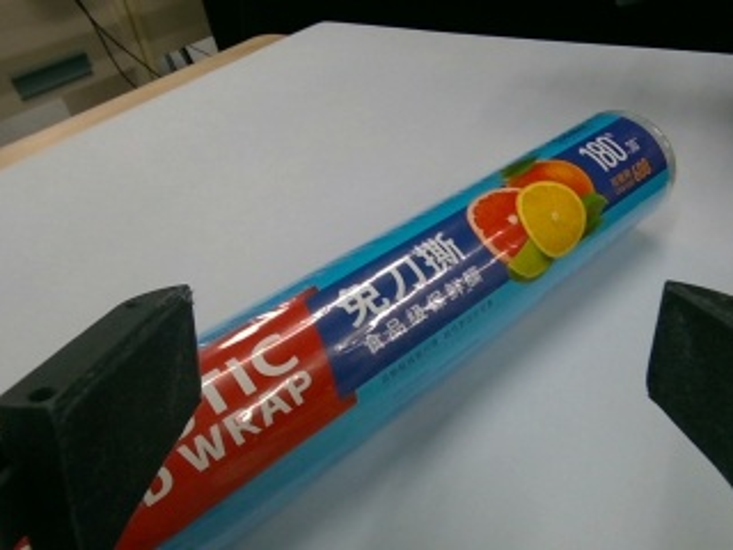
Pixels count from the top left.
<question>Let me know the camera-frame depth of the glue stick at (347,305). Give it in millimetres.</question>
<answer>Not found</answer>
